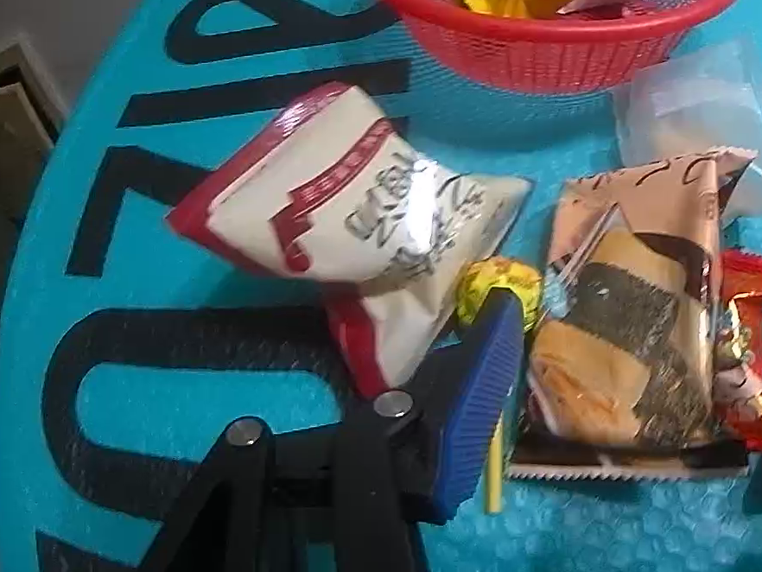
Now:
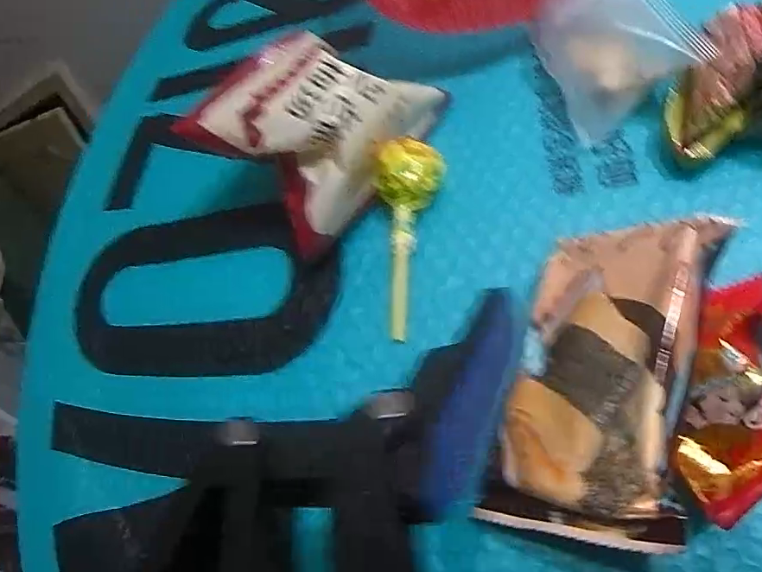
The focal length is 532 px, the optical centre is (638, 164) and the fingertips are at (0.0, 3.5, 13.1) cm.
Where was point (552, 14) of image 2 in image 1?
[644, 90]
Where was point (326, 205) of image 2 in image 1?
[403, 353]
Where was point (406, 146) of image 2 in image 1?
[509, 274]
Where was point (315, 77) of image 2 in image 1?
[387, 179]
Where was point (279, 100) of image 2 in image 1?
[333, 207]
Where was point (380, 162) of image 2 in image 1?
[468, 291]
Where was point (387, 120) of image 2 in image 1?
[480, 237]
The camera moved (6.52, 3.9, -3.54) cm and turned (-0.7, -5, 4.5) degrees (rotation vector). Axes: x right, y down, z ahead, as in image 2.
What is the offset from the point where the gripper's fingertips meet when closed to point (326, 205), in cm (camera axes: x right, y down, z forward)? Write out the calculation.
In image 1: (403, 353)
Lens distortion: too large to triangulate
Estimated depth ≈ 17.0 cm
Right of the camera ≈ -11.4 cm
Down from the camera ≈ 1.5 cm
From the fingertips = (right, down, depth) - fingertips = (-11.4, 1.5, 17.0) - (0.0, 3.5, 13.1) = (-11.4, -2.0, 3.9) cm
Would the fingertips close on that exact spot? no
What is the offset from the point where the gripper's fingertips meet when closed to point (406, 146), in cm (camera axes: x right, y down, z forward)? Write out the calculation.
In image 1: (509, 274)
Lens distortion: too large to triangulate
Estimated depth ≈ 18.8 cm
Right of the camera ≈ -8.8 cm
Down from the camera ≈ -0.7 cm
From the fingertips = (right, down, depth) - fingertips = (-8.8, -0.7, 18.8) - (0.0, 3.5, 13.1) = (-8.8, -4.2, 5.7) cm
Would the fingertips close on that exact spot? no
